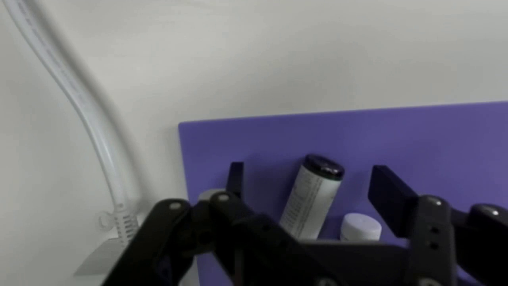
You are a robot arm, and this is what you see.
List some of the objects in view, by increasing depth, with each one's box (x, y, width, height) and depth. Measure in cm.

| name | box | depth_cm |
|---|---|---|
| white bottle with black cap | [280, 155, 64, 84] | 16.0 |
| clear plastic tube | [4, 0, 134, 245] | 16.5 |
| white round cap | [341, 213, 41, 29] | 17.3 |
| purple mat | [179, 102, 329, 184] | 17.6 |

